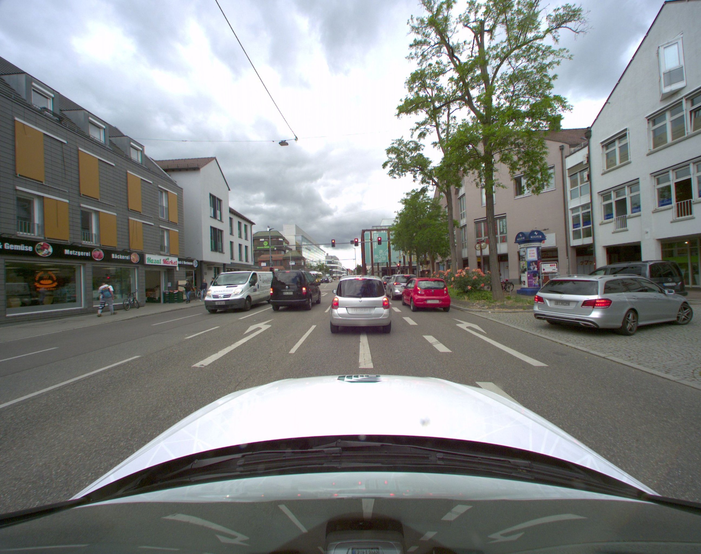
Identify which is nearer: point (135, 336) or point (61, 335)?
point (135, 336)

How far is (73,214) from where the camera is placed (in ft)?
42.2

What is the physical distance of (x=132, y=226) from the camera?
16.1m

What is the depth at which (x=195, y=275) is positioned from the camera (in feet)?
91.5

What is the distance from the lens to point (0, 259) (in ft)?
33.1

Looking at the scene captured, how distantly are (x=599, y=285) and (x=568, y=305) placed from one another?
0.82m

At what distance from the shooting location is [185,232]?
23470mm

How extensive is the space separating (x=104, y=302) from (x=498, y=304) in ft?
59.6

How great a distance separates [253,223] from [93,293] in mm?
28798

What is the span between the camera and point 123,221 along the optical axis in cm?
1552

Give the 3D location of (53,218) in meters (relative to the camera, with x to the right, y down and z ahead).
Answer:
(-13.65, -2.53, 11.87)

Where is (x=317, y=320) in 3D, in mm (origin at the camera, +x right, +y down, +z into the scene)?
(-1350, 1553, 9224)

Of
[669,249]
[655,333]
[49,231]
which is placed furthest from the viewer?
[669,249]

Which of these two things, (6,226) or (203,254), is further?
(203,254)

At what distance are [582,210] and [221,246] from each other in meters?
33.2

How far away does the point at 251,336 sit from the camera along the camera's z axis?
683 centimetres

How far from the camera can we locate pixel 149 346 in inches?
238

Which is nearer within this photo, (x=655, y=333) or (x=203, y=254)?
(x=655, y=333)

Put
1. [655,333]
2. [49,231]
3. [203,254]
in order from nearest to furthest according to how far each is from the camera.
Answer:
[655,333] < [49,231] < [203,254]

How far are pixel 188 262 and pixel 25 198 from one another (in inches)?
406

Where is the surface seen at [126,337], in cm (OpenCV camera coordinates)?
(-633, 170, 726)

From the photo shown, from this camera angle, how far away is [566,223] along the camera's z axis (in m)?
23.0

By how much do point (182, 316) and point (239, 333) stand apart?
677 cm
